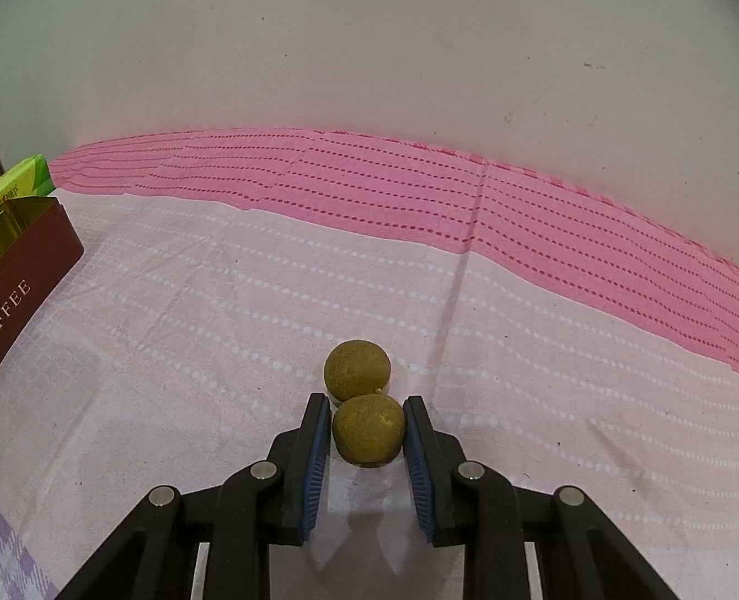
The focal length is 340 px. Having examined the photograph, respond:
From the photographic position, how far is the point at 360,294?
16.7 cm

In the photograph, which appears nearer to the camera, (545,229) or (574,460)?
(574,460)

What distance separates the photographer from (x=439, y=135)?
0.281m

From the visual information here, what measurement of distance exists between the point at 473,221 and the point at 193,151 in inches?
11.05

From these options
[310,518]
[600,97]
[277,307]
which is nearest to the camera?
[310,518]

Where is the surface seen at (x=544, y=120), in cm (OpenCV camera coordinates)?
(15.1, -15.8, 23.7)

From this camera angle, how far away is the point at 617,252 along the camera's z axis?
0.203 m

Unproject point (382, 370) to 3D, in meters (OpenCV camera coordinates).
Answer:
(0.005, 0.025, 0.120)

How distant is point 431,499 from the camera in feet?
0.228

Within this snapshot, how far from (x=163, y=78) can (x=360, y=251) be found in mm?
370

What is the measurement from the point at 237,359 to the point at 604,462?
0.167 meters

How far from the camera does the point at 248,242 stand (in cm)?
19.3

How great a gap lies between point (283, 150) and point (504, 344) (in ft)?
0.807

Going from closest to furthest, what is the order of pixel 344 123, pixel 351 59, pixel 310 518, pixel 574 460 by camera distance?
pixel 310 518 → pixel 574 460 → pixel 351 59 → pixel 344 123

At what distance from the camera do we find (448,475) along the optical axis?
7.6cm

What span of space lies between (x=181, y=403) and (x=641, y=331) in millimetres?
249

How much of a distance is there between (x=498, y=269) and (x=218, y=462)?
0.166m

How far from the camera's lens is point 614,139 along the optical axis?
21.9 cm

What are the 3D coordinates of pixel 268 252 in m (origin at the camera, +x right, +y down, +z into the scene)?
(-0.057, -0.027, 0.187)

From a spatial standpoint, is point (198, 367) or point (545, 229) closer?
point (198, 367)

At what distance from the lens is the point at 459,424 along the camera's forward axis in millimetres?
120

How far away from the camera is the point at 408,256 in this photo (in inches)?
7.34

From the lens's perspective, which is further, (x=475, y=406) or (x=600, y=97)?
(x=600, y=97)
